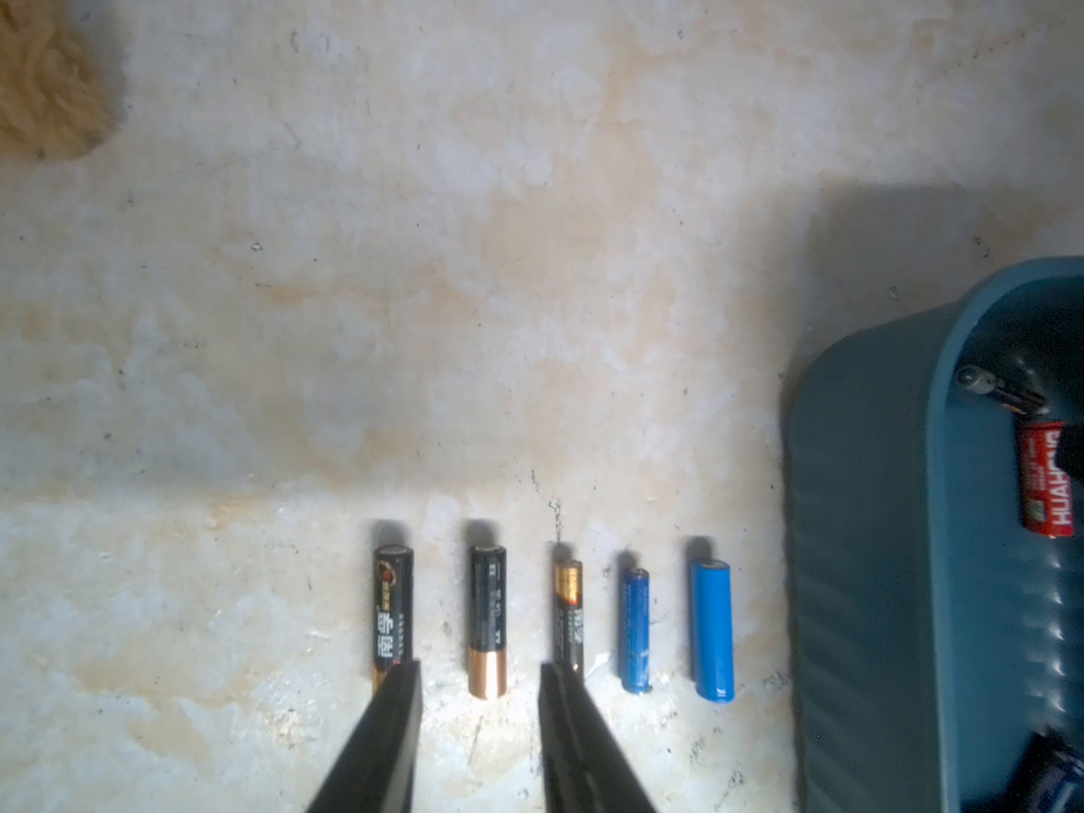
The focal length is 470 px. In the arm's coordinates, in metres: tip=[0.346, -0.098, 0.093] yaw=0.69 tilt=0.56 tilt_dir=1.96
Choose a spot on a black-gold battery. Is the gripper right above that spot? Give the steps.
Black-gold battery: at (567, 569)
Spot straight below the gripper: (456, 578)
Gap right in the picture ~ 0.040 m
Gap up in the picture ~ 0.003 m
Picture right, in the arm's axes = (cos(yaw), sin(yaw)) = (cos(0.69), sin(0.69)) = (0.771, 0.637)
Picture up, in the arm's axes = (-sin(yaw), cos(yaw)) = (-0.637, 0.771)
Move = gap right * picture right + gap up * picture up = 0.040 * (0.771, 0.637) + 0.003 * (-0.637, 0.771) = (0.029, 0.028) m
Goal = tip + move = (0.346, -0.098) + (0.029, 0.028) = (0.375, -0.070) m
Length of the move = sqrt(0.029**2 + 0.028**2) = 0.040 m
Lined up (within 0.02 m)? 0.040 >= 0.02, so no
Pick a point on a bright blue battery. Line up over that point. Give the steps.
Bright blue battery: at (711, 575)
Spot straight below the gripper: (456, 578)
Gap right in the picture ~ 0.096 m
Gap up in the picture ~ 0.000 m
Picture right, in the arm's axes = (cos(yaw), sin(yaw)) = (cos(0.69), sin(0.69)) = (0.771, 0.637)
Picture up, in the arm's axes = (-sin(yaw), cos(yaw)) = (-0.637, 0.771)
Move = gap right * picture right + gap up * picture up = 0.096 * (0.771, 0.637) + 0.000 * (-0.637, 0.771) = (0.074, 0.061) m
Goal = tip + move = (0.346, -0.098) + (0.074, 0.061) = (0.420, -0.037) m
Length of the move = sqrt(0.074**2 + 0.061**2) = 0.096 m
Lined up to begin with (within 0.02 m)? 0.096 >= 0.02, so no
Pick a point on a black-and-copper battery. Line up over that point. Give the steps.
Black-and-copper battery: at (488, 656)
Spot straight below the gripper: (456, 578)
Gap right in the picture ~ 0.010 m
Gap up in the picture ~ -0.022 m
Picture right, in the arm's axes = (cos(yaw), sin(yaw)) = (cos(0.69), sin(0.69)) = (0.771, 0.637)
Picture up, in the arm's axes = (-sin(yaw), cos(yaw)) = (-0.637, 0.771)
Move = gap right * picture right + gap up * picture up = 0.010 * (0.771, 0.637) + (-0.022) * (-0.637, 0.771) = (0.022, -0.011) m
Goal = tip + move = (0.346, -0.098) + (0.022, -0.011) = (0.368, -0.109) m
Length of the move = sqrt(0.022**2 + (-0.011)**2) = 0.025 m
Lined up to begin with (within 0.02 m)? 0.025 >= 0.02, so no
